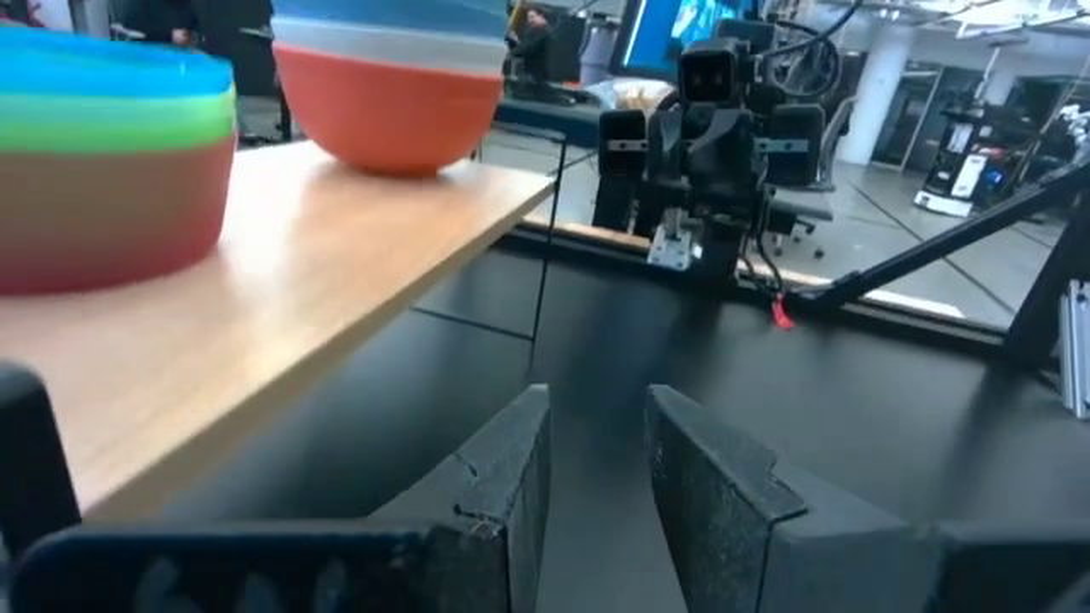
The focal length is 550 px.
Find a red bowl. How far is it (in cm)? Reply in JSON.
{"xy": [399, 118], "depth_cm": 32.4}
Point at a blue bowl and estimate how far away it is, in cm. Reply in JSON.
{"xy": [58, 65], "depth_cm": 14.5}
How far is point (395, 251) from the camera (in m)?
0.248
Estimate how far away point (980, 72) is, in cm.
415.7
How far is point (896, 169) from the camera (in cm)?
458.3
